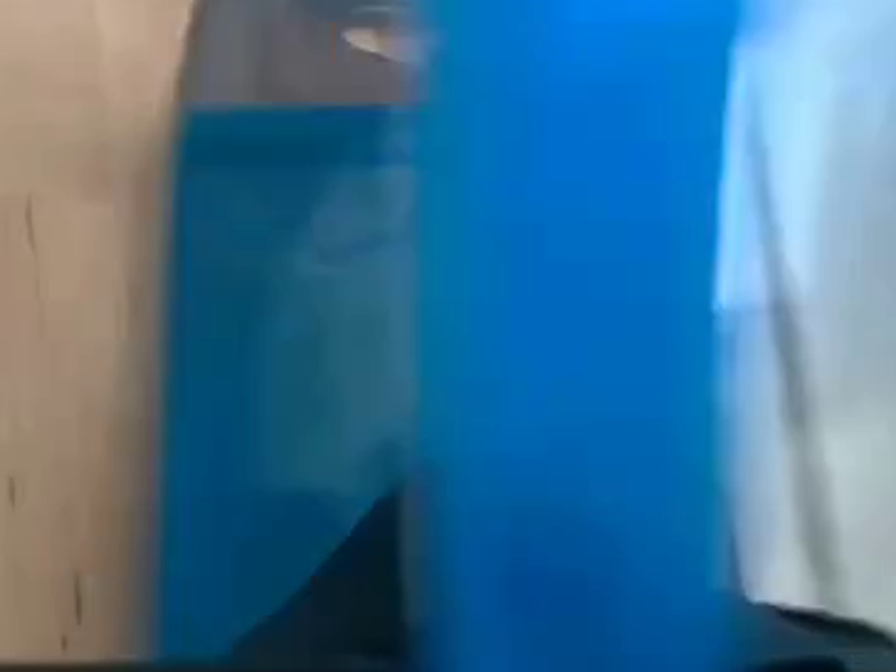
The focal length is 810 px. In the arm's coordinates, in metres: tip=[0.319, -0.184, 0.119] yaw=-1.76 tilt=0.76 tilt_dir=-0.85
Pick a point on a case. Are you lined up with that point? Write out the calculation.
Case: pixel (573, 327)
Going straight down, the gripper lands at: (207, 504)
Error right in the picture ≈ -0.020 m (measured parallel to the ground, though from here the point appears right of the landing spot)
Error up in the picture ≈ 0.010 m
Picture right, in the arm's axes = (cos(yaw), sin(yaw)) = (cos(-1.76), sin(-1.76)) = (-0.188, -0.982)
Picture up, in the arm's axes = (-sin(yaw), cos(yaw)) = (0.982, -0.188)
Move = error right × picture right + error up × picture up = -0.020 × (-0.188, -0.982) + 0.010 × (0.982, -0.188) = (0.014, 0.018) m
New position = tip + move = (0.319, -0.184) + (0.014, 0.018) = (0.333, -0.166) m
Distance to move = √(0.014² + 0.018²) = 0.023 m
Lined up (within 0.02 m)? 0.023 ≥ 0.02, so no
